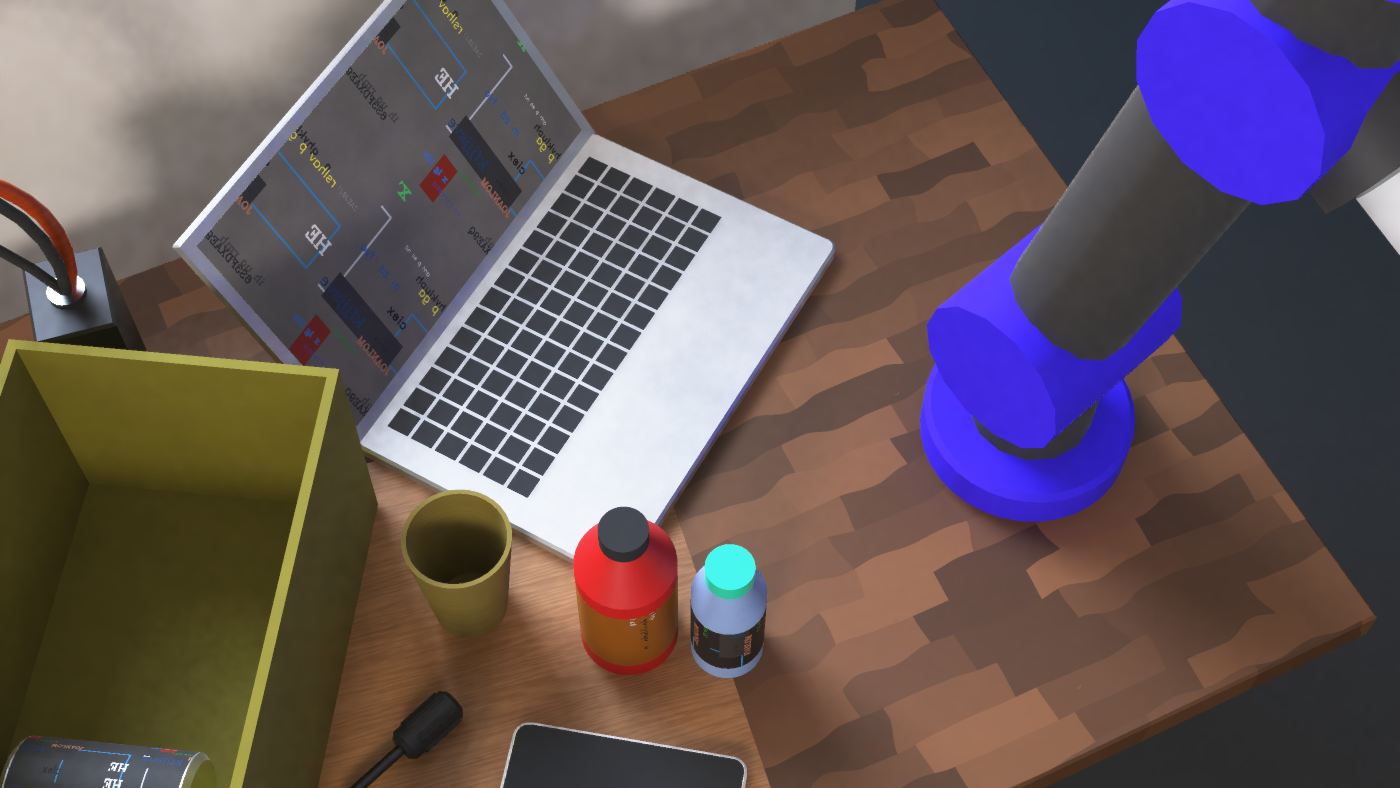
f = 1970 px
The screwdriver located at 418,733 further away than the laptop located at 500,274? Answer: no
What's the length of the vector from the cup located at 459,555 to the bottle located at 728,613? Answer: 0.6 feet
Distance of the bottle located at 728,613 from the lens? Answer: 3.9 feet
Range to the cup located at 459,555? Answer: 4.1 feet
